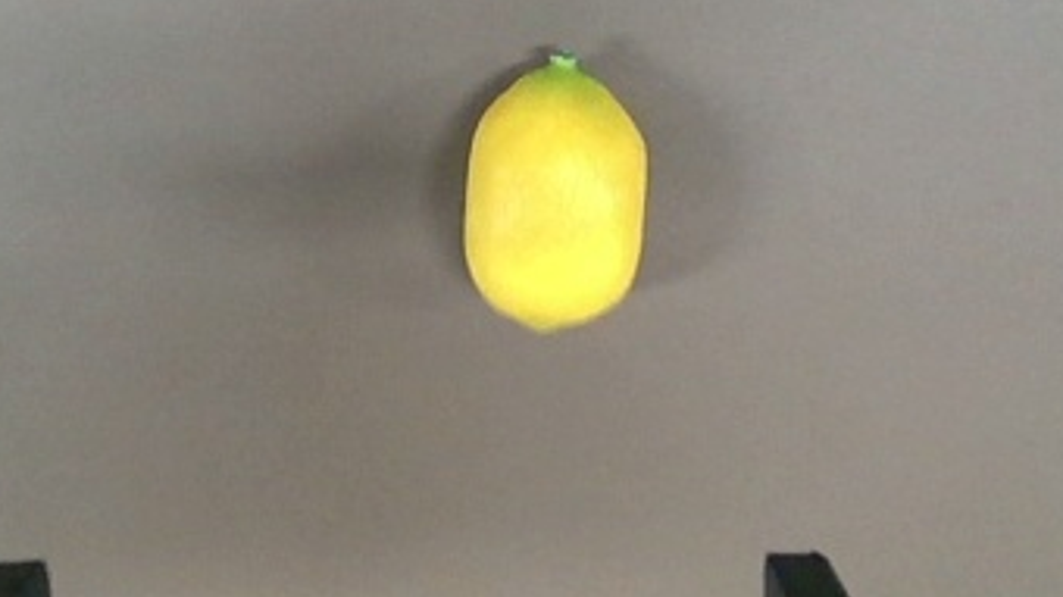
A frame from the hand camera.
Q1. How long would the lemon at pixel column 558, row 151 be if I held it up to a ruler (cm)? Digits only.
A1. 9.1

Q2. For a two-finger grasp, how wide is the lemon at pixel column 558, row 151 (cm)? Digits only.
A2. 5.7

